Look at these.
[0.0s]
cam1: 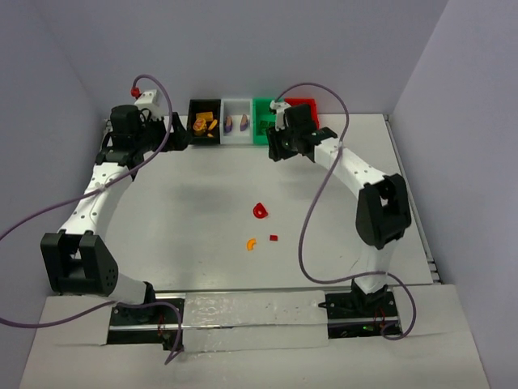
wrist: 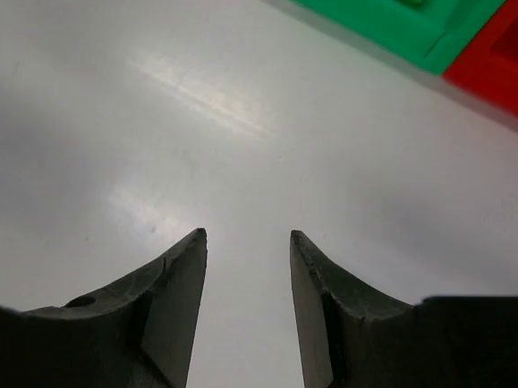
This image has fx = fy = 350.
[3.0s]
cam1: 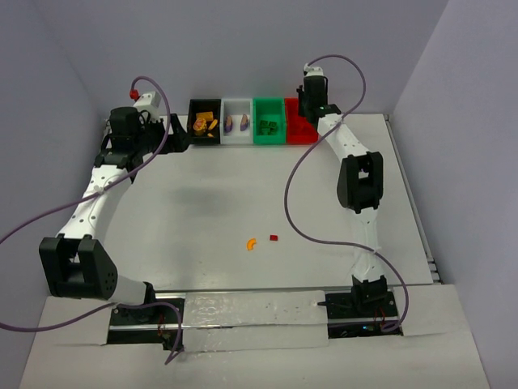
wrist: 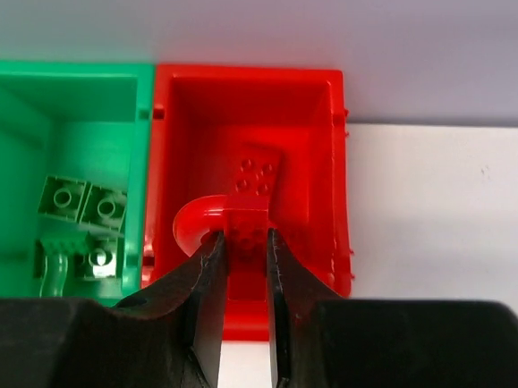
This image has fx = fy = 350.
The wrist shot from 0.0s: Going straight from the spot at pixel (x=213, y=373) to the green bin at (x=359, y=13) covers 11.8 in.
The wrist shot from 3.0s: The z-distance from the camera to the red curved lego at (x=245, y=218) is 5.2 in.
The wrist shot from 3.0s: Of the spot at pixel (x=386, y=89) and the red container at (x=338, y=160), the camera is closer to the red container at (x=338, y=160).
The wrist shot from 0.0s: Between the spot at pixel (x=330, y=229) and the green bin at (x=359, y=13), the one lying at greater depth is the spot at pixel (x=330, y=229).
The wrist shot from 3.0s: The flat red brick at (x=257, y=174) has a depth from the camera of 10.7 in.
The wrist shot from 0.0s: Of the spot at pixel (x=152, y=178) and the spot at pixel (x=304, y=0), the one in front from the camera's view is the spot at pixel (x=304, y=0).
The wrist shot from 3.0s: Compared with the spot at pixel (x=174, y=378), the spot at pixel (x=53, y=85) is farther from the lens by 6.8 in.
